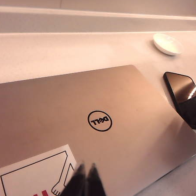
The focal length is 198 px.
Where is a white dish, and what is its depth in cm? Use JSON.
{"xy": [167, 43], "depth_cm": 62.8}
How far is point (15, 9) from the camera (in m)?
0.40
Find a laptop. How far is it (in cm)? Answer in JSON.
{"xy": [95, 118], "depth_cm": 31.0}
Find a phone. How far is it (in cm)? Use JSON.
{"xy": [190, 100], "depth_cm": 44.1}
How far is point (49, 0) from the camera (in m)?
0.43
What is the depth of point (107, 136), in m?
0.29
